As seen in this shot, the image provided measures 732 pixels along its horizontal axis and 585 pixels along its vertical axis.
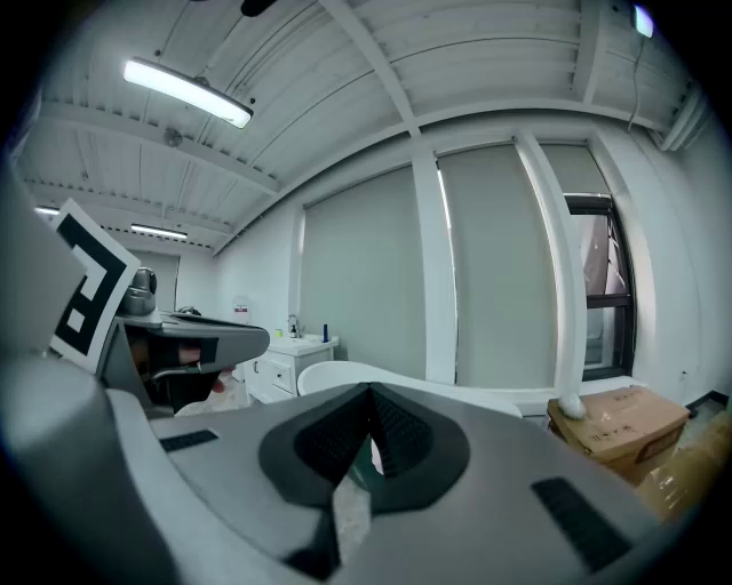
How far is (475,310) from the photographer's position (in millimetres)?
1177

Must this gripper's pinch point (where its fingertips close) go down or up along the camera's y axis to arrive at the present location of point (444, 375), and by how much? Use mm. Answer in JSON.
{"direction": "down", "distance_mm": 497}

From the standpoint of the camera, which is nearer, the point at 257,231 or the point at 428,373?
the point at 428,373

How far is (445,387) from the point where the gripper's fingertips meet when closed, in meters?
1.255

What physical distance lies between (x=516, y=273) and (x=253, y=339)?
59.33 inches

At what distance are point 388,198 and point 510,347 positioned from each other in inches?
67.14

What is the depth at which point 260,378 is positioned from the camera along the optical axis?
1.435m

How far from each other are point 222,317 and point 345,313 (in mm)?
3699

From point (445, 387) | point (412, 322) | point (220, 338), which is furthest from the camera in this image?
point (412, 322)

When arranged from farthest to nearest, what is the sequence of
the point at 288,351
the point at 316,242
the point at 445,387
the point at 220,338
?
1. the point at 316,242
2. the point at 288,351
3. the point at 445,387
4. the point at 220,338

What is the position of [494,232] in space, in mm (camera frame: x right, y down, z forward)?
(978, -513, 1120)

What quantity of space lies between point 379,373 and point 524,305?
120.8cm

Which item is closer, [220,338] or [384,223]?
[220,338]

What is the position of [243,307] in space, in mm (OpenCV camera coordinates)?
(-1973, 149, 2376)

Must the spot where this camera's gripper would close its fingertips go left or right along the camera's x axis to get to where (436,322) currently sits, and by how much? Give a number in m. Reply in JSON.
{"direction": "right", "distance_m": 0.493}

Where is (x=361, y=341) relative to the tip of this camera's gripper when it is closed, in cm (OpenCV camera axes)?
(-5.5, 35.8, 152.7)

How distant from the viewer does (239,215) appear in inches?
108.53

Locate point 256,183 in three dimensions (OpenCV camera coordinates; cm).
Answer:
(-145.2, -150.1, 177.5)

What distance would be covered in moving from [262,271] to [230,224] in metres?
1.935

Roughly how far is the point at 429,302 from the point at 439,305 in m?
0.079

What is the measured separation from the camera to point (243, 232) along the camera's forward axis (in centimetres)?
311.6

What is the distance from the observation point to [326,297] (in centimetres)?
190.3

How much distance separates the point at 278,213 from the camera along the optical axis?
2352 millimetres

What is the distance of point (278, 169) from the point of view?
184.3cm

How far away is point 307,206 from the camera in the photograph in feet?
7.315

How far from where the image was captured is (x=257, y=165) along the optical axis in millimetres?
1681
